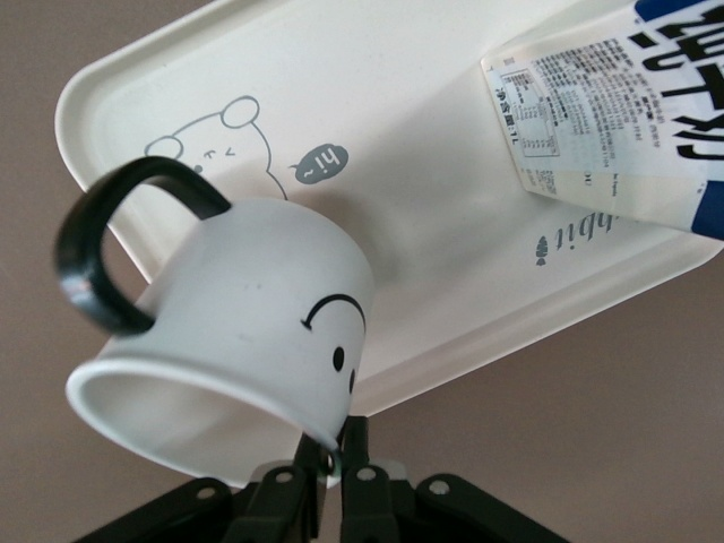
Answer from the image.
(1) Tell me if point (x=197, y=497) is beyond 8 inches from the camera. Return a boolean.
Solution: false
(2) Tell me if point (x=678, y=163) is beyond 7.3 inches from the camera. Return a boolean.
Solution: false
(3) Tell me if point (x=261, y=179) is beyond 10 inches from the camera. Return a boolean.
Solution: false
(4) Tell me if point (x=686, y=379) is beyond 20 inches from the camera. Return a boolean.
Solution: false
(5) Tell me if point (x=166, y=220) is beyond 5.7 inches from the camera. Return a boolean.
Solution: true
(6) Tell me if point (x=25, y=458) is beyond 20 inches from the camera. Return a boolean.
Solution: false
